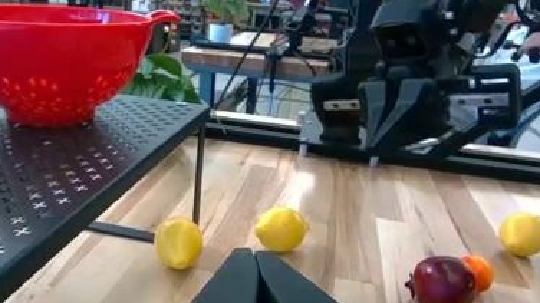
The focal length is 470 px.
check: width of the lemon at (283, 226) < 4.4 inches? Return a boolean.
true
